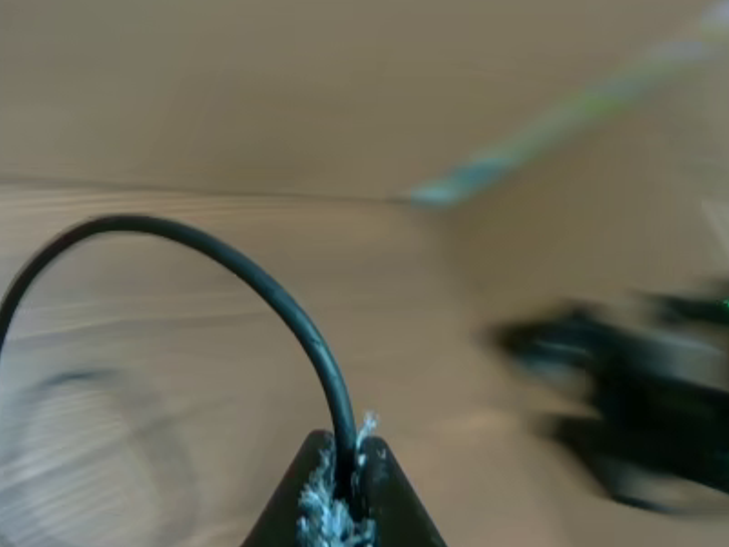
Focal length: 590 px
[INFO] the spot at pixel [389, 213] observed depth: 1014 mm
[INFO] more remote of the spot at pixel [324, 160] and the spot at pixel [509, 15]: the spot at pixel [324, 160]
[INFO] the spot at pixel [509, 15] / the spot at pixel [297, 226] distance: 394 mm
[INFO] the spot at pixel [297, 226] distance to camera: 835 mm
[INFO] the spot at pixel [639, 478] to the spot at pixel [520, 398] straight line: 697 mm
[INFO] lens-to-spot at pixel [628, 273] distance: 932 mm
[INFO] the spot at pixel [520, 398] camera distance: 1064 mm
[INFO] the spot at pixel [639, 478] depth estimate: 382 mm
